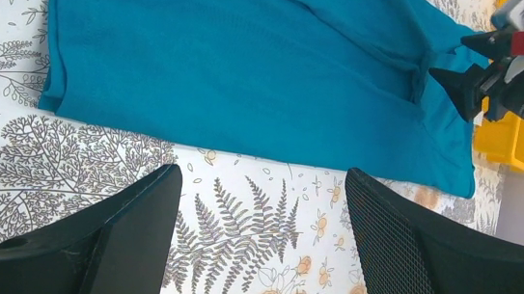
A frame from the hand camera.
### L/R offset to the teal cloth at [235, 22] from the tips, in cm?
left: 2.0 cm

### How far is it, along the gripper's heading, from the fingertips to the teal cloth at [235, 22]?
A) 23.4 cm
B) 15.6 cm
B)

